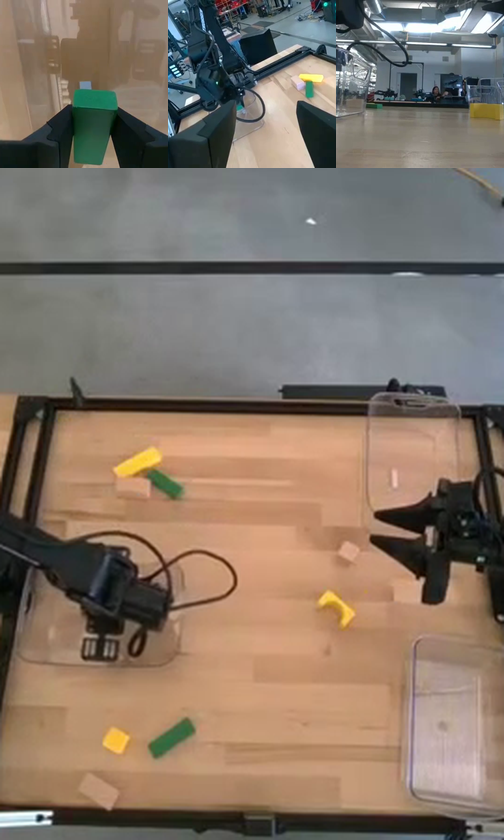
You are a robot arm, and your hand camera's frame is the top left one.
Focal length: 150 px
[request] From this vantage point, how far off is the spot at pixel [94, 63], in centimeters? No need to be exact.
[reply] approximately 12 cm
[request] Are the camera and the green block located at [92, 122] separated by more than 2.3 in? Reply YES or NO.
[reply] YES
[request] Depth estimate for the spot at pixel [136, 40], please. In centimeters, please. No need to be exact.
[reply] approximately 12 cm
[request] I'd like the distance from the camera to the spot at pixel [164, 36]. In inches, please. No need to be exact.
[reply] approximately 5 in
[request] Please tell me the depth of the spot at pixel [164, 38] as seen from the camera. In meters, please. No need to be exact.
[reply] approximately 0.12 m
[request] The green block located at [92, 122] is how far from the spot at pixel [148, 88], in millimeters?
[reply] approximately 70 mm
